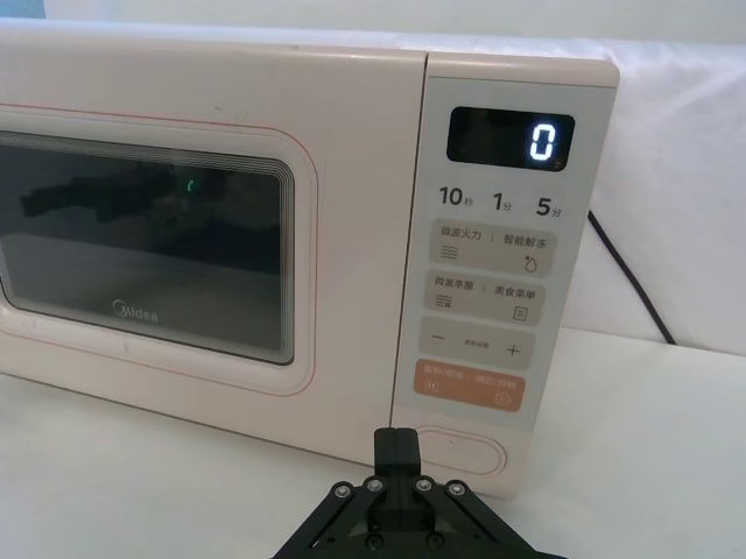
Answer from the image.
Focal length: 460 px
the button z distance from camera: 27.3 centimetres
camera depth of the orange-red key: 25.5 centimetres
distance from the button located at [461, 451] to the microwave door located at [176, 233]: 21.5 centimetres
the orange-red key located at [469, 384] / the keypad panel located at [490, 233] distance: 8.7 centimetres
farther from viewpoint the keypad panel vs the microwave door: the microwave door
